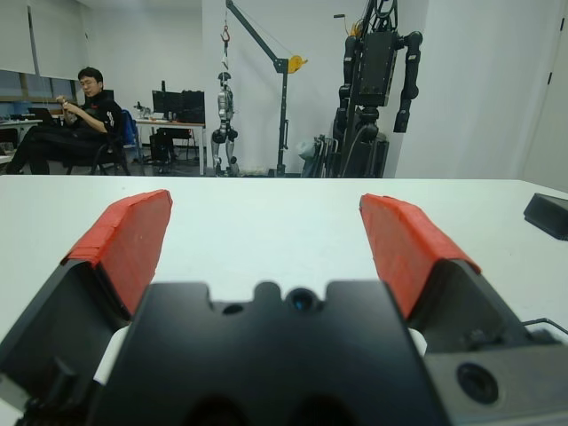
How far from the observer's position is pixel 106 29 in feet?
11.498

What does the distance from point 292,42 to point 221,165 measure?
4.701 feet

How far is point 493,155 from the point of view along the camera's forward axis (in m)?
2.601

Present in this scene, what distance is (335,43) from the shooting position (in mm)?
2678

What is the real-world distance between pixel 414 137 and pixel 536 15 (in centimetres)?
142.9

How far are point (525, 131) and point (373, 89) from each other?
6.477 feet

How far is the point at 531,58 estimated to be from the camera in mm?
2287

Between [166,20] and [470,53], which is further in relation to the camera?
[166,20]

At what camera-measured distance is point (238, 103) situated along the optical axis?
2895 mm

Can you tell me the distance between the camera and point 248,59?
8.955 feet

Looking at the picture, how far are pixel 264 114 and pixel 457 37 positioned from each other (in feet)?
6.057

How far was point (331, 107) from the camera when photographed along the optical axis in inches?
113.57

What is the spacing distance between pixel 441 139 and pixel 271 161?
172.4 cm

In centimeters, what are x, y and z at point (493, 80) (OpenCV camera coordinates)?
(206.2, -129.8, 237.1)

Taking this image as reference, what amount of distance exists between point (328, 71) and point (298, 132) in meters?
0.668

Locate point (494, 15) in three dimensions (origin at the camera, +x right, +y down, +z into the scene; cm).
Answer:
(196.2, -178.8, 219.1)

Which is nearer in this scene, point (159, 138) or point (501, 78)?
point (501, 78)

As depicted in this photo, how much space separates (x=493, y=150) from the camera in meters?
2.583

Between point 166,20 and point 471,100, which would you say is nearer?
point 471,100

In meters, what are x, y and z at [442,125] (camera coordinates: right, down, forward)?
(1.666, -0.927, 2.525)

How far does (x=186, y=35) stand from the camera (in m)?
3.488
